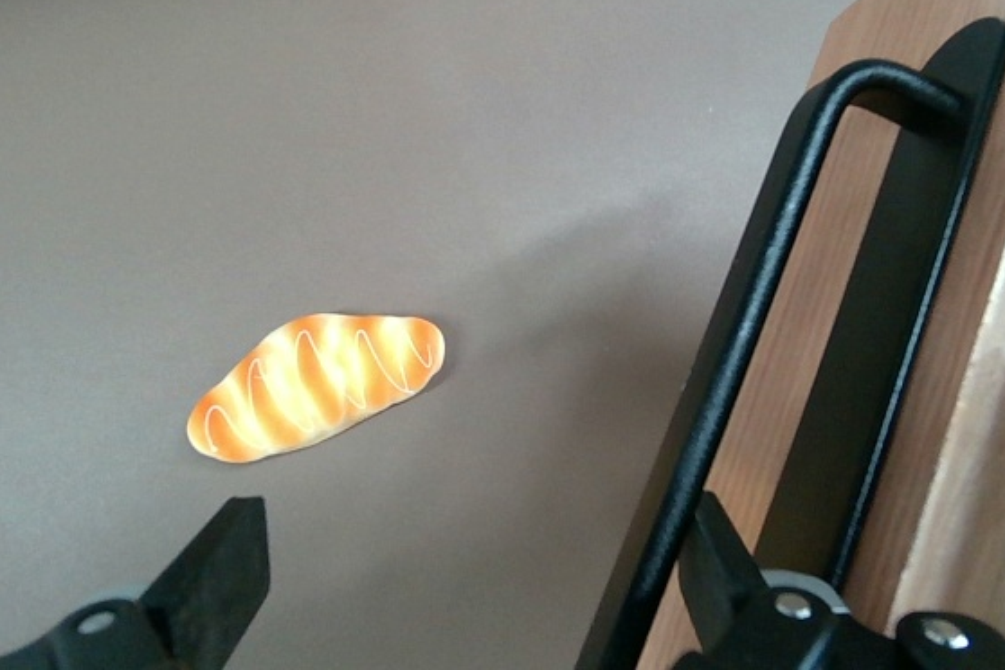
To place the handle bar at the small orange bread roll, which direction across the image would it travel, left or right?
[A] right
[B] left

B

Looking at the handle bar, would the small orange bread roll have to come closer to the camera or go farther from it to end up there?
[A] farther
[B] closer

B

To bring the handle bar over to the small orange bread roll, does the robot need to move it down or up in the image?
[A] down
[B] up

A

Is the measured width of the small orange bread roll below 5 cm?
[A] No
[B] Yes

A

